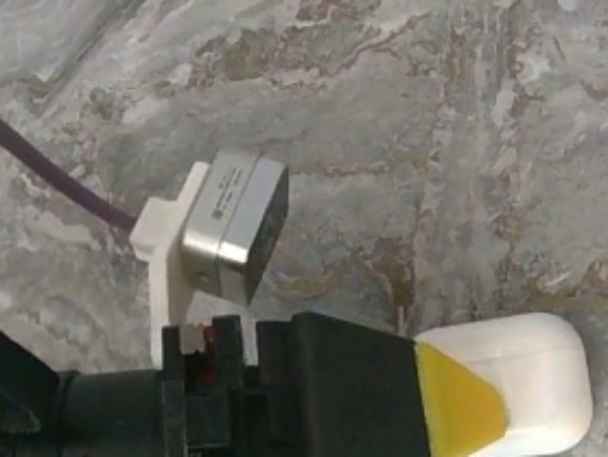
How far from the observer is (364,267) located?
1.122ft

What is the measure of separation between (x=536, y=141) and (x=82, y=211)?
0.901 ft

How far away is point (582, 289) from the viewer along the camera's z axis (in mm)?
280

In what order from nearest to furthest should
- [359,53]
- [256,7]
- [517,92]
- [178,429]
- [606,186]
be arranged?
[178,429]
[606,186]
[517,92]
[359,53]
[256,7]

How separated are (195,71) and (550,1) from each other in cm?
19.4

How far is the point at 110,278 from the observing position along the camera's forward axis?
1.479 ft

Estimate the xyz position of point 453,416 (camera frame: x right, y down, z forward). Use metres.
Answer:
(0.043, 0.054, 0.242)

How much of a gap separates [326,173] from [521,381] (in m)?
0.137

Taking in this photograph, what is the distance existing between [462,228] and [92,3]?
31.5 centimetres

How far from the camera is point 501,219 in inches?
12.05

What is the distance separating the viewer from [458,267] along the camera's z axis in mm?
313

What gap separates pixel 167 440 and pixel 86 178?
0.296 meters

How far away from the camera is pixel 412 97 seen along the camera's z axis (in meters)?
0.347

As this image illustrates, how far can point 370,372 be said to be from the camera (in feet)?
0.789

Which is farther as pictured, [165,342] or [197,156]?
[197,156]

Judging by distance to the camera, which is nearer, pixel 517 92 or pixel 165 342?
pixel 165 342

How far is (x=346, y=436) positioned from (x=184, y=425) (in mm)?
45

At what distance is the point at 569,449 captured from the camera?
269 millimetres

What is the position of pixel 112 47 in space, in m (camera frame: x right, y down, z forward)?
(-0.111, -0.105, 0.502)

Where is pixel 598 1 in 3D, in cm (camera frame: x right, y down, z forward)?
(10.3, -7.9, 30.3)

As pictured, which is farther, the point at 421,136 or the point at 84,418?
the point at 421,136

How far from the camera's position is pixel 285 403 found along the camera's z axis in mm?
234

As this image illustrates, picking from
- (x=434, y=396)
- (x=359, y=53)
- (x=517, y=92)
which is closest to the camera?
(x=434, y=396)
